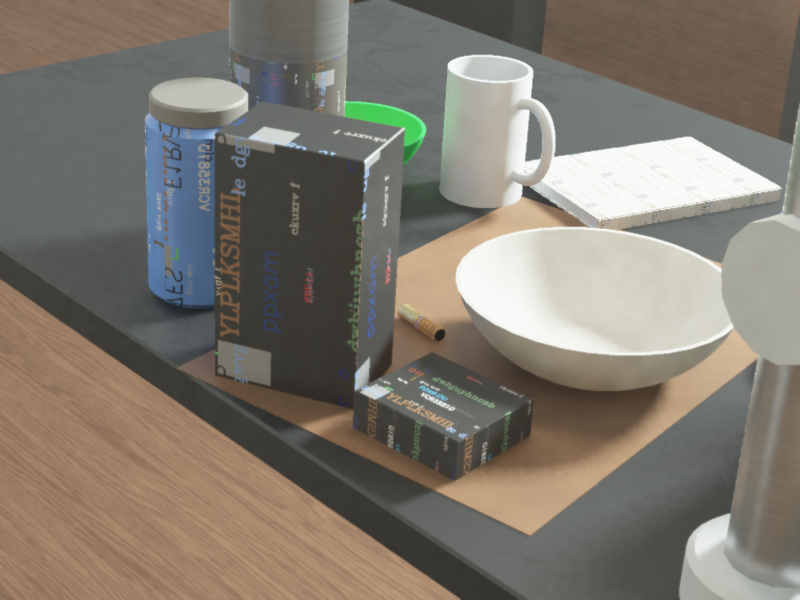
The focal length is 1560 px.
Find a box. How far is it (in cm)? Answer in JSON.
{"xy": [443, 415], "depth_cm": 94.2}
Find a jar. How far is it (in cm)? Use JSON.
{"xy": [185, 185], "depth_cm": 106.3}
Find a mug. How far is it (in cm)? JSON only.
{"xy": [490, 132], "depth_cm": 127.1}
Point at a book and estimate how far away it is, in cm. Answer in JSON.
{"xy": [650, 184], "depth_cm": 133.4}
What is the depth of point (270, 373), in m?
1.009
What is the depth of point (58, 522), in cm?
236.5
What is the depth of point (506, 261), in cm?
111.4
